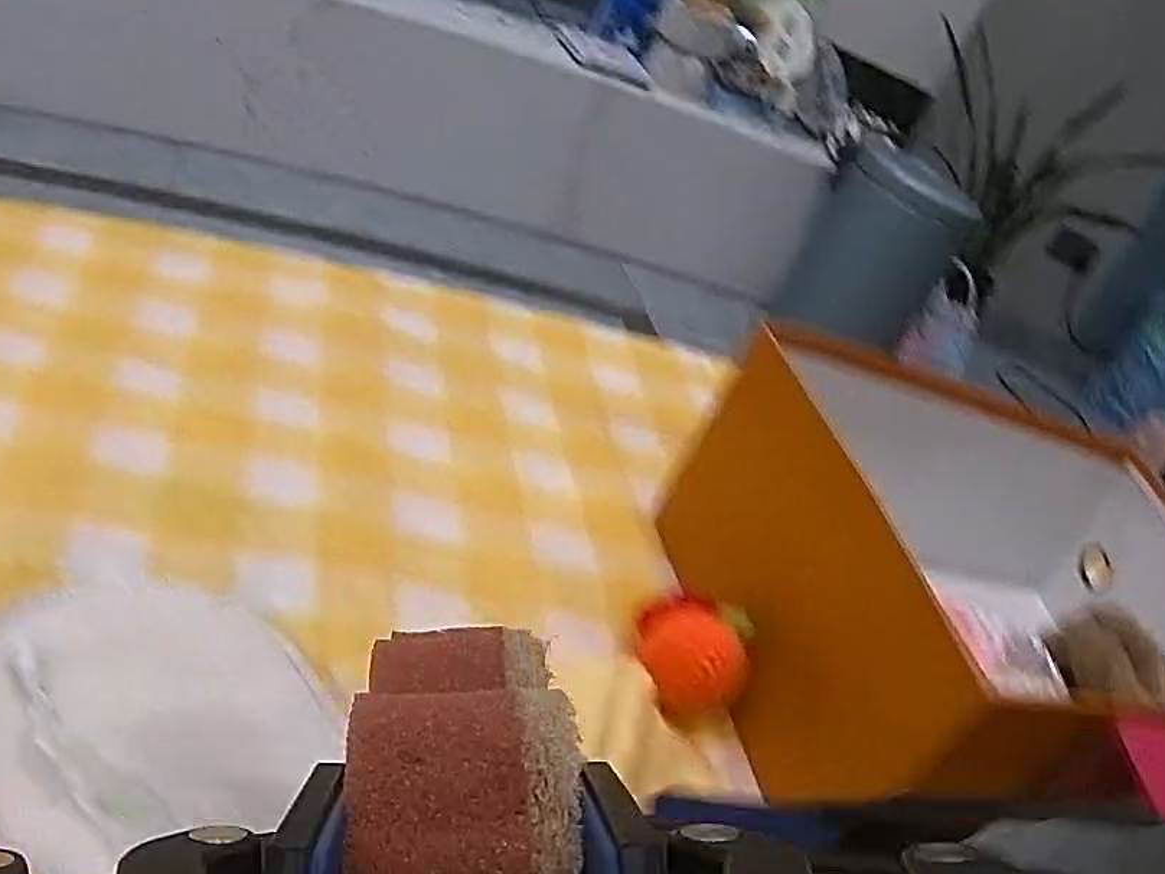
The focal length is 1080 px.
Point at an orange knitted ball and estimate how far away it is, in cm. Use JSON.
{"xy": [698, 662], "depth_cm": 40.9}
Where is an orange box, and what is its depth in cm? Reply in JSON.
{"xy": [849, 492], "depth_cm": 38.7}
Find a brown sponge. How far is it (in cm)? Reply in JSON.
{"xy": [457, 785], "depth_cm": 12.7}
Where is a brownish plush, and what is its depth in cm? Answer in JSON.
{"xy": [1106, 655], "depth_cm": 43.9}
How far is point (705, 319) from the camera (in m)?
1.825
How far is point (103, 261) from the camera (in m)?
0.522
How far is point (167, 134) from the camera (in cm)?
161.6
